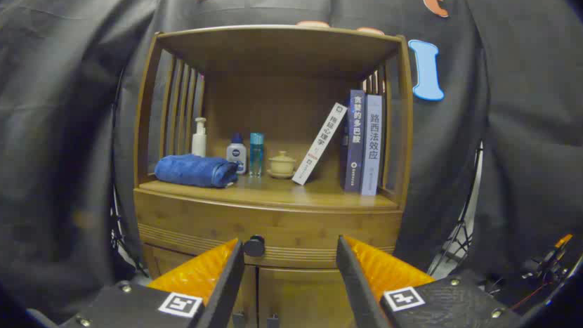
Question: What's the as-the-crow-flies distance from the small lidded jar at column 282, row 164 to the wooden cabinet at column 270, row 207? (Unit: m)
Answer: Around 0.256 m

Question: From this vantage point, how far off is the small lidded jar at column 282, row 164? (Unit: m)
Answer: Around 0.637 m

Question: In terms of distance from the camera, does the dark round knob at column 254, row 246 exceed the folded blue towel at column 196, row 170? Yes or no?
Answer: No

